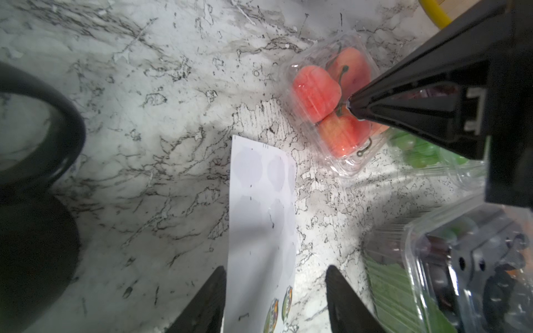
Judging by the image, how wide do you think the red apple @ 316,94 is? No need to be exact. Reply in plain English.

The true width of the red apple @ 316,94 is 3 cm.

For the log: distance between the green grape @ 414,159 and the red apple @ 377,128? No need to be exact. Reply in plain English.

The Euclidean distance from the green grape @ 414,159 to the red apple @ 377,128 measures 9 cm.

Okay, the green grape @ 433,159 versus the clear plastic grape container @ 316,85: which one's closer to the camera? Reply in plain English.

Looking at the green grape @ 433,159 and the clear plastic grape container @ 316,85, the camera sits closer to the clear plastic grape container.

